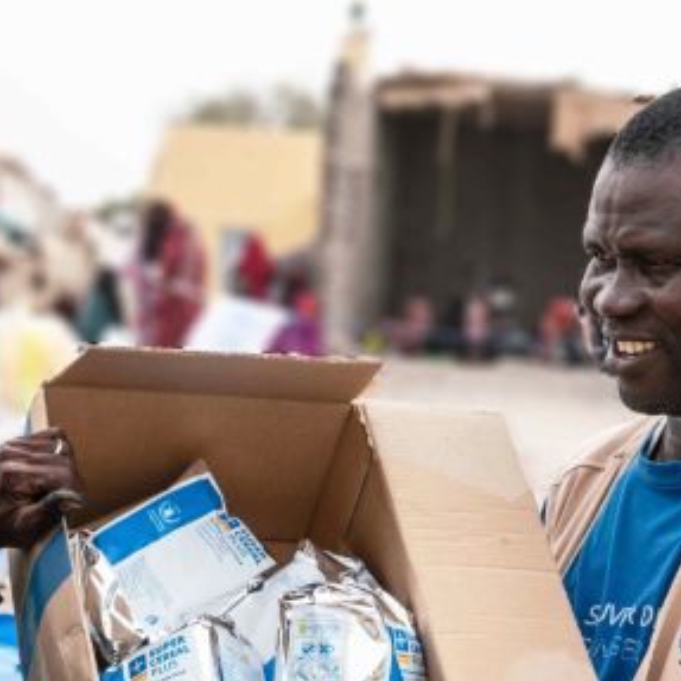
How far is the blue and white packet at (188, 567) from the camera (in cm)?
202.5
